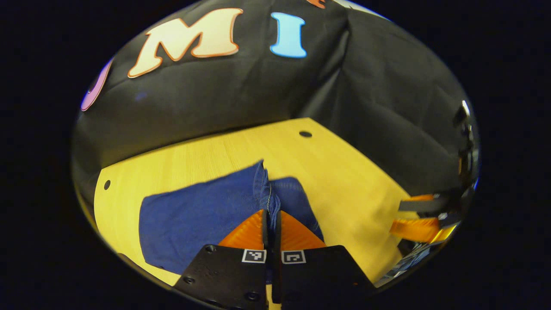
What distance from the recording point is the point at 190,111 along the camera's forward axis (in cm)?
35.7

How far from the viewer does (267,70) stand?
0.387 metres

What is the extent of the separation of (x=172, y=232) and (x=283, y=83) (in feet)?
1.987

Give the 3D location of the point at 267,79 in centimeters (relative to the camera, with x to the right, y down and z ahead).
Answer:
(-2.8, -31.2, 41.5)

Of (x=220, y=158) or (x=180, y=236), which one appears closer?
(x=180, y=236)

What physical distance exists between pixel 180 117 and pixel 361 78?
0.835 m

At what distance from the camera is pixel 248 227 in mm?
101

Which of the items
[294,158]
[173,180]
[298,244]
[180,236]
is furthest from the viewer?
[294,158]

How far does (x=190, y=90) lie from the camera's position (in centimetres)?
30.5

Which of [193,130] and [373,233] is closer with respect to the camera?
[373,233]

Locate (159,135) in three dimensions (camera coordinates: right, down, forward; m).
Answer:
(-0.399, -0.087, 0.343)

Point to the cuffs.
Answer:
(263,190)

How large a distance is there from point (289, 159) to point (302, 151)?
0.067 m

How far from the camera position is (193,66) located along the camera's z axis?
9.97 inches

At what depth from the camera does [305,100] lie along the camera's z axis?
0.568 m

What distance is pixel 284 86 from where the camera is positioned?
1.535 ft

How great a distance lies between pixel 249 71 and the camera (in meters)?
0.358

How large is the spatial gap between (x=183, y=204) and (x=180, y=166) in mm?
157
